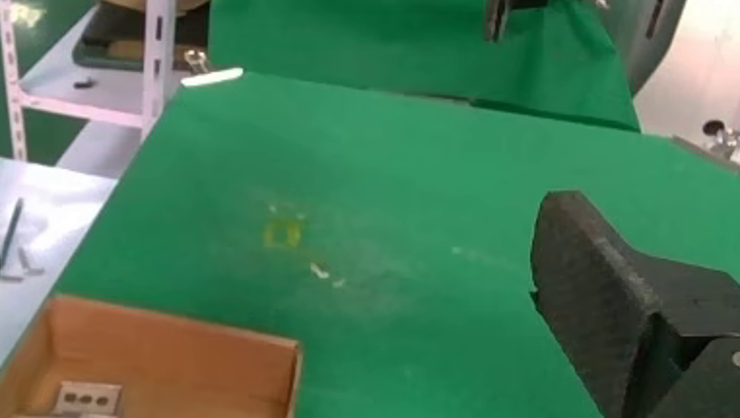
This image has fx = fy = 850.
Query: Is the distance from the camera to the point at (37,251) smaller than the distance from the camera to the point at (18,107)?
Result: yes
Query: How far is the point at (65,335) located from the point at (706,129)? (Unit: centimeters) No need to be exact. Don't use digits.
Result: one hundred seventy-seven centimetres
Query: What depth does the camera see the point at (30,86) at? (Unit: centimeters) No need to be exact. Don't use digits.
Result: one hundred seventy-three centimetres
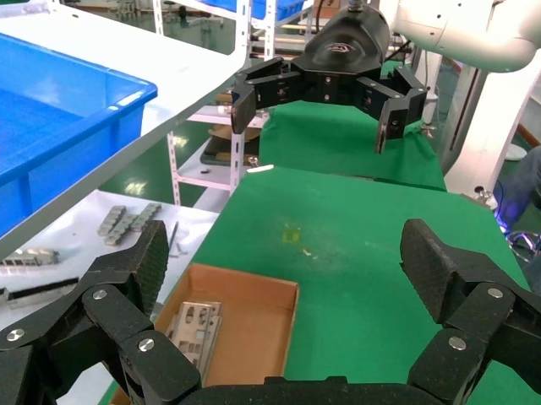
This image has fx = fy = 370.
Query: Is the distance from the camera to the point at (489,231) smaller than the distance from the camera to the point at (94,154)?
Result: no
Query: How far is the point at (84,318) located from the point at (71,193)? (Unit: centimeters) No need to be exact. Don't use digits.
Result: twenty-eight centimetres
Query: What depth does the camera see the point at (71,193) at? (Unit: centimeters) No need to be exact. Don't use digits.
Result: thirty-four centimetres
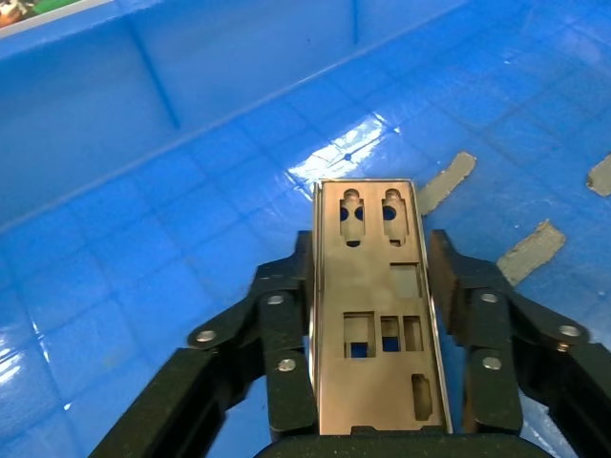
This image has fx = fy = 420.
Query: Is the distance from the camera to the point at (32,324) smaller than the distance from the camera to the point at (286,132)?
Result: yes
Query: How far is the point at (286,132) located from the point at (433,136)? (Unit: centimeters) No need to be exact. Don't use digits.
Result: eight centimetres
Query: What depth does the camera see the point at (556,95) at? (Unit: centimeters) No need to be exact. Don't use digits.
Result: twenty-two centimetres
